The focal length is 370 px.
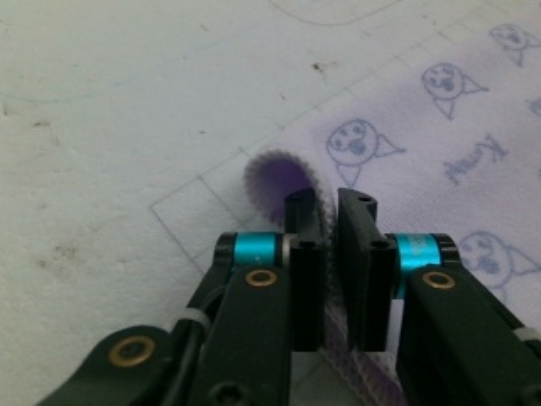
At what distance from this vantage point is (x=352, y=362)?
84 millimetres

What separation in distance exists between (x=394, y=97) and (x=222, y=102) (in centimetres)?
7.6

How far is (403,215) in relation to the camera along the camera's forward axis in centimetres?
12.0

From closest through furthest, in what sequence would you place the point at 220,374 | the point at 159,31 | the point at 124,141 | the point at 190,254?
the point at 220,374, the point at 190,254, the point at 124,141, the point at 159,31

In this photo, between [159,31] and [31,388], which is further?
[159,31]

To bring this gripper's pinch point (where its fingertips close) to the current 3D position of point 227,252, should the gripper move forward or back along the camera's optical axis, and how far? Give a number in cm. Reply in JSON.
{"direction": "back", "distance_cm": 2.9}

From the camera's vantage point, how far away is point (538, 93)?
17.8 centimetres

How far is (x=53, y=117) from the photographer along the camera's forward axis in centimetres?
13.9

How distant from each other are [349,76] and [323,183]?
9.0cm

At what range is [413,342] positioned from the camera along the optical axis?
0.069 metres

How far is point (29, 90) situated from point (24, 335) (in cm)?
9.4

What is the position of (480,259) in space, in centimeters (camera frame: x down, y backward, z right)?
(1.8, -11.2, 6.7)

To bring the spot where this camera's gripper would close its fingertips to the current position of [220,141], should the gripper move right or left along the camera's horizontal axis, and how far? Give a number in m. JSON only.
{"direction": "left", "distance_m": 0.035}

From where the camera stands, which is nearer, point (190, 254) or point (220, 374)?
point (220, 374)

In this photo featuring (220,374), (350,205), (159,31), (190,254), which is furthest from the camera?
(159,31)

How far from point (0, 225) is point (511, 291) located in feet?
0.509

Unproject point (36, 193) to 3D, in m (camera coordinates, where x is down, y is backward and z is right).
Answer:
(-0.003, -0.122, -0.075)

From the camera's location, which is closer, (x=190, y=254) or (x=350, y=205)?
(x=350, y=205)

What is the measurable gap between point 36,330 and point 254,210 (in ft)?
0.217

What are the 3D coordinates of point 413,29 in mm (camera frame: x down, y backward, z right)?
(-95, -195, 78)

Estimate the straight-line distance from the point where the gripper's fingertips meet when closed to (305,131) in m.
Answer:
0.042

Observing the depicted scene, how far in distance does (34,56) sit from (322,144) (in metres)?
0.123

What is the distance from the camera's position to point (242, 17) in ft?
0.603

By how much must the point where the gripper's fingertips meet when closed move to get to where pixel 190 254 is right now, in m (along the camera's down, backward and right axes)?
(0.009, -0.003, -0.041)

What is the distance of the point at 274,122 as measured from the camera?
0.487ft

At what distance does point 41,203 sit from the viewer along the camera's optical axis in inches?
4.72

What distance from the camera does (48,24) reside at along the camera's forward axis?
0.546ft
